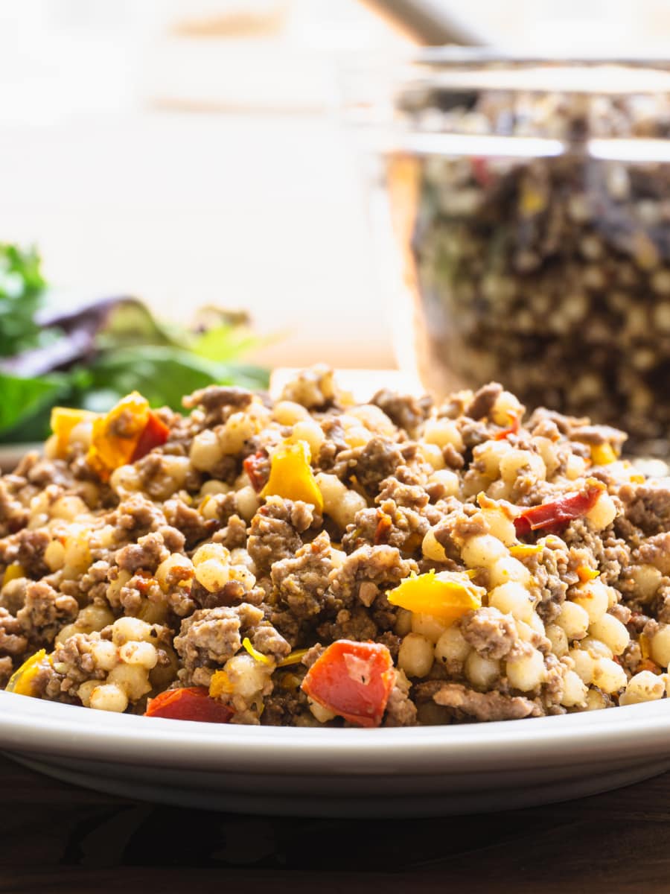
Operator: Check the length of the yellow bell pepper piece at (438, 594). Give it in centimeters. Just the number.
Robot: 1.8
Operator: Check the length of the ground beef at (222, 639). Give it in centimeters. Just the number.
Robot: 1.8
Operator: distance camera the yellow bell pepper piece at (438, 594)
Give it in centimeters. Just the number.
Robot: 34.8
